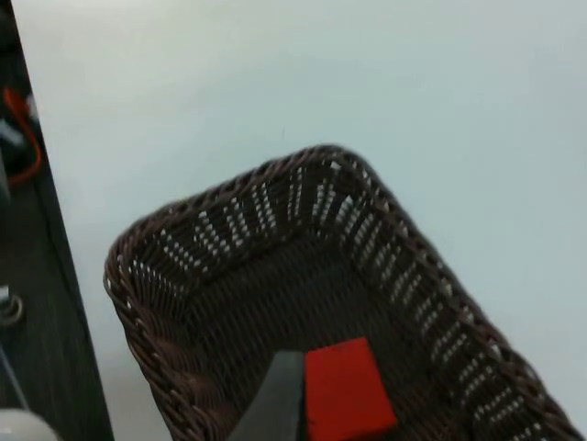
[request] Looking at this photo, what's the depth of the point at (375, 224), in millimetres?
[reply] 392 millimetres
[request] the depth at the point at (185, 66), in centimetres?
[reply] 51.3 centimetres
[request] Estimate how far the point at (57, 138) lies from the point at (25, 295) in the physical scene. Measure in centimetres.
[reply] 86.4 centimetres
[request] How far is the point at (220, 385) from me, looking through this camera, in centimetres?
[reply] 36.6 centimetres
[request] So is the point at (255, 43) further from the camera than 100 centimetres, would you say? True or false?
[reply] false
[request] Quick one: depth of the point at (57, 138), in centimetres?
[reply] 46.5 centimetres
